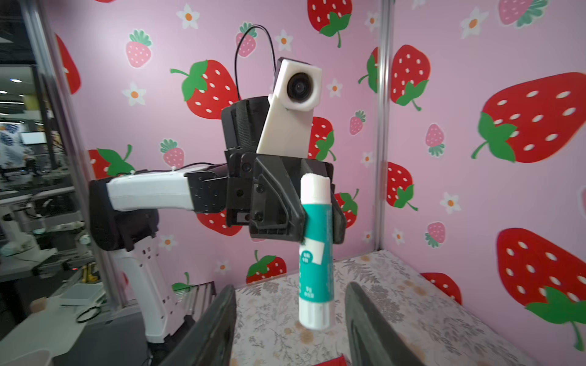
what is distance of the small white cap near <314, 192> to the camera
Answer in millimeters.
140
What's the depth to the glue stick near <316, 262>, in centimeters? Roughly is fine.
13
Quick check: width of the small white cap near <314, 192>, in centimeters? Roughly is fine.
2
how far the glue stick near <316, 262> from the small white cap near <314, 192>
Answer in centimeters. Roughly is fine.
4
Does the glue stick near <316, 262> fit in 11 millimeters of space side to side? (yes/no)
no
